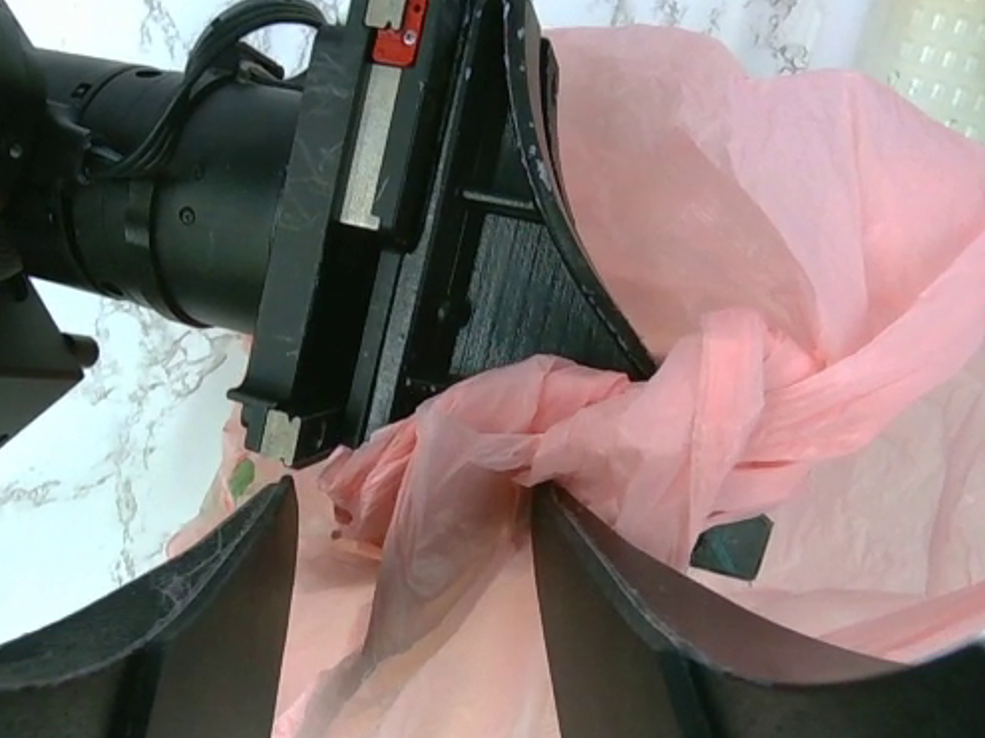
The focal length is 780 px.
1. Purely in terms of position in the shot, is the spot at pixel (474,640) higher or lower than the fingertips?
lower
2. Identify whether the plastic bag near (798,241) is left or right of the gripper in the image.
right
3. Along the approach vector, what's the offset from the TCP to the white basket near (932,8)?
28.0 cm
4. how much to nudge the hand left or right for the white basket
right 23.7 cm
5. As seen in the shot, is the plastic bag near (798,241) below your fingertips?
no
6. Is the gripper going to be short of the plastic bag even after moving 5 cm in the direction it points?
no
